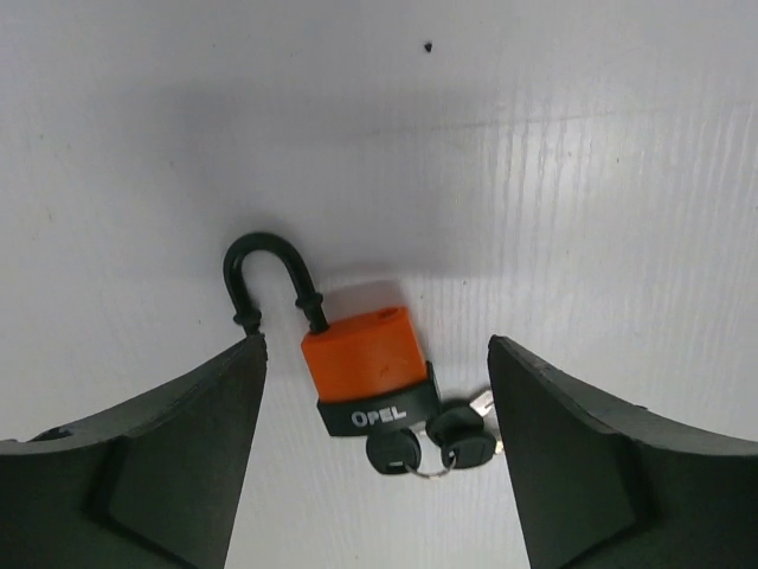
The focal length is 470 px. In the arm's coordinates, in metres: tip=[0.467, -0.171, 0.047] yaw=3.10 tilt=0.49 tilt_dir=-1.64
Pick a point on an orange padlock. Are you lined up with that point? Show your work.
Orange padlock: pixel (372, 373)
Where the gripper would land: (376, 320)
Error right in the image ≈ -0.001 m
Error up in the image ≈ -0.019 m
Image right, in the arm's axes = (cos(yaw), sin(yaw)) = (cos(3.10), sin(3.10)) = (-0.999, 0.042)
Image up, in the arm's axes = (-sin(yaw), cos(yaw)) = (-0.042, -0.999)
Move = error right × image right + error up × image up = -0.001 × (-0.999, 0.042) + (-0.019) × (-0.042, -0.999) = (0.002, 0.019) m
Goal = tip + move = (0.467, -0.171) + (0.002, 0.019) = (0.469, -0.152) m
Length of the move = √(0.002² + 0.019²) = 0.019 m
Lined up (within 0.02 m)? 0.019 < 0.02, so yes
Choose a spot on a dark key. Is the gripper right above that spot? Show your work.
Dark key: pixel (393, 451)
Where the gripper would land: (376, 320)
Error right in the image ≈ 0.006 m
Error up in the image ≈ -0.060 m
Image right, in the arm's axes = (cos(yaw), sin(yaw)) = (cos(3.10), sin(3.10)) = (-0.999, 0.042)
Image up, in the arm's axes = (-sin(yaw), cos(yaw)) = (-0.042, -0.999)
Move = error right × image right + error up × image up = 0.006 × (-0.999, 0.042) + (-0.060) × (-0.042, -0.999) = (-0.003, 0.060) m
Goal = tip + move = (0.467, -0.171) + (-0.003, 0.060) = (0.464, -0.111) m
Length of the move = √((-0.003)² + 0.060²) = 0.060 m
Lined up (within 0.02 m)? 0.060 ≥ 0.02, so no
